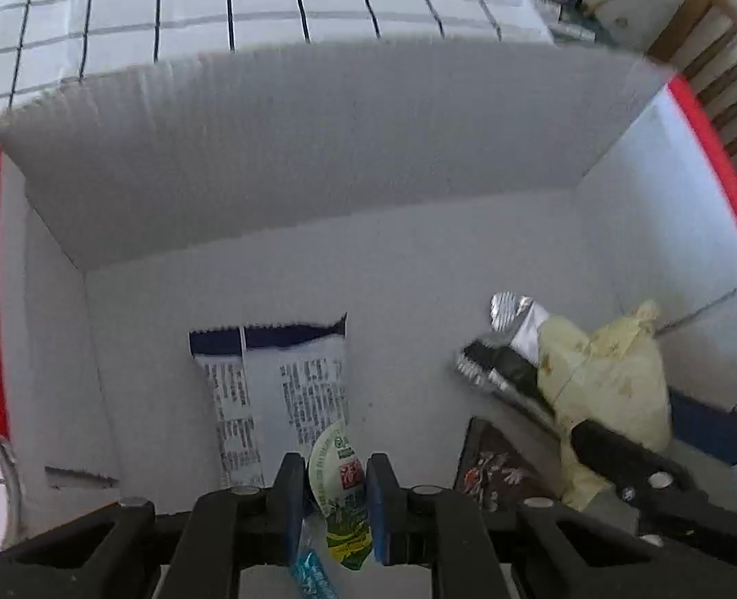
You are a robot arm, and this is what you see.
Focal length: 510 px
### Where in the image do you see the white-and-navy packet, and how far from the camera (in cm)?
(283, 391), 20 centimeters

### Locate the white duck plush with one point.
No white duck plush in view

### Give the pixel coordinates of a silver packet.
(512, 333)

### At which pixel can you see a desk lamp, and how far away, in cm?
No desk lamp visible

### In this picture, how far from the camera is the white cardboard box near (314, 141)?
19 centimeters

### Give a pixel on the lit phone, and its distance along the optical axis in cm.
Not found

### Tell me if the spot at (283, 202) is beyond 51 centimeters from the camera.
No

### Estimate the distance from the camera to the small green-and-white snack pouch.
13 centimeters

